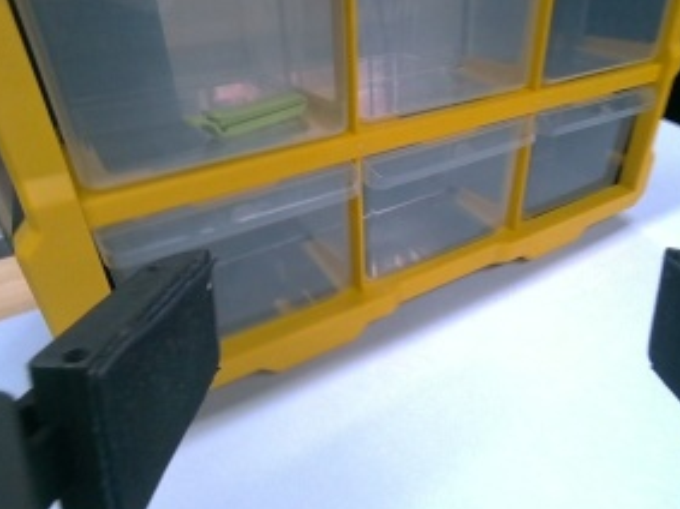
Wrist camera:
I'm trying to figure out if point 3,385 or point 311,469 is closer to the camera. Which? point 311,469
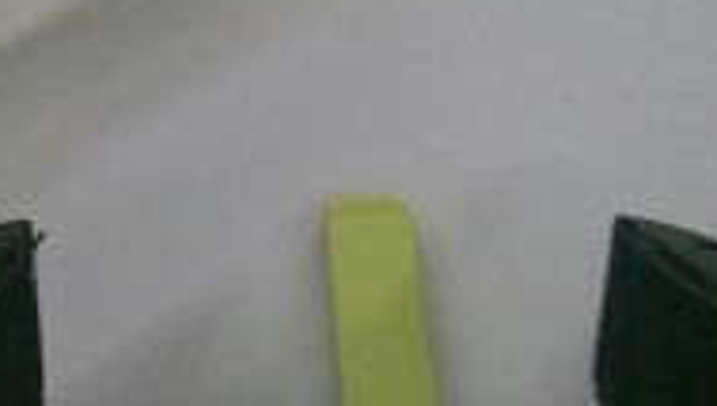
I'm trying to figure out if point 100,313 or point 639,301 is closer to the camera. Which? point 639,301
